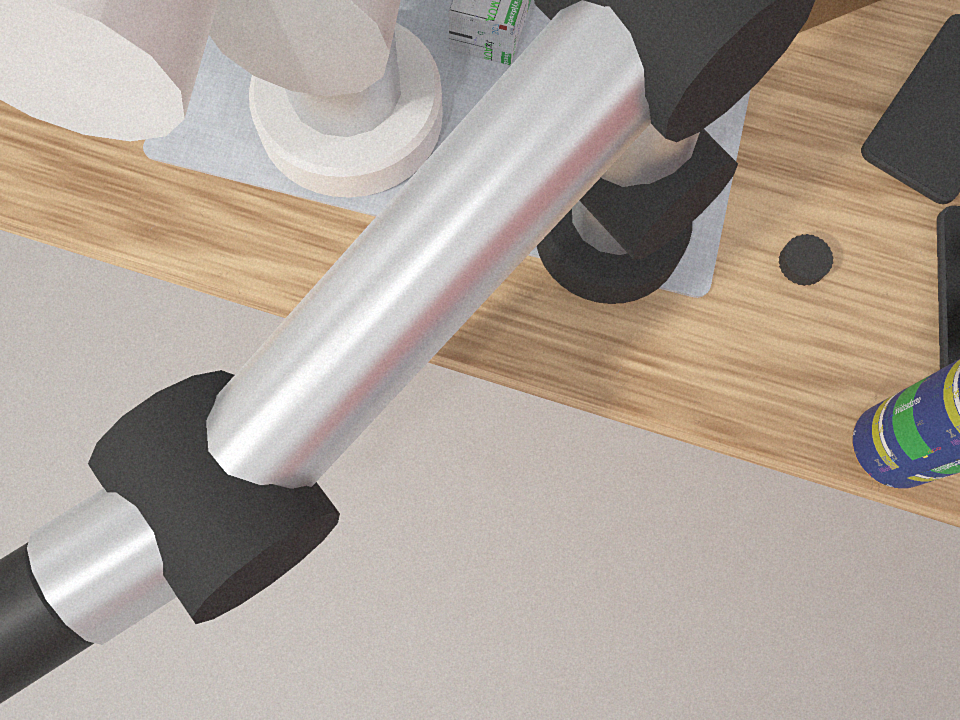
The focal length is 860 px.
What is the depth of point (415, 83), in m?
0.557
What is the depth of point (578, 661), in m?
1.249
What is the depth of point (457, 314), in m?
0.341
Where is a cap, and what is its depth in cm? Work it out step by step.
Pixel: (805, 259)
Endpoints: (788, 277), (823, 242)
Apparent span = √((823 - 788)² + (277 - 242)²) = 49 px
Physical span ≈ 3.4 cm
Depth = focal length · physical span / apparent span = 860 · 3.4 / 49 = 59.7 cm
